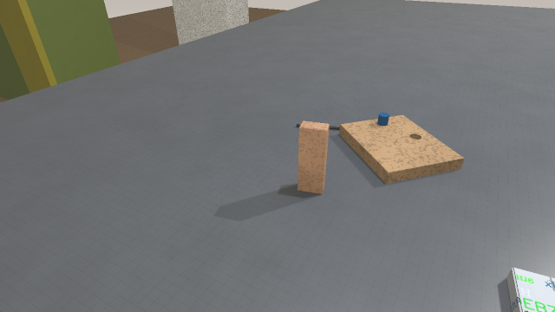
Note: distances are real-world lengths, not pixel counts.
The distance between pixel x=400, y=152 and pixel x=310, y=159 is 117 millimetres.
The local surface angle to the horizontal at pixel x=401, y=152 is 0°.
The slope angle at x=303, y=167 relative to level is 90°.
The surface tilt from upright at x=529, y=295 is 90°.
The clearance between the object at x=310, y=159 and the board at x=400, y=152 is 62 millimetres.
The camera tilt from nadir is 58°.
